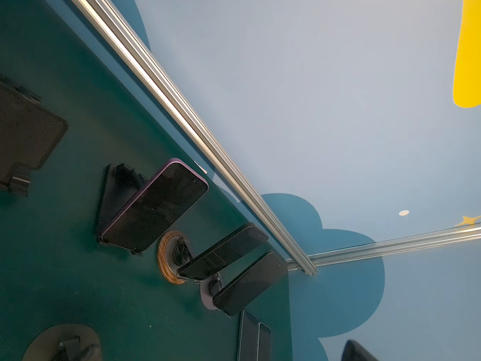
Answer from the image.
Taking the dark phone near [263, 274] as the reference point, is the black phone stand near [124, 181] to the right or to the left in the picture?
left
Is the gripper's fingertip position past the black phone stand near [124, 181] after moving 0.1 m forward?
no
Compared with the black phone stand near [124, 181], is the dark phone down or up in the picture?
down
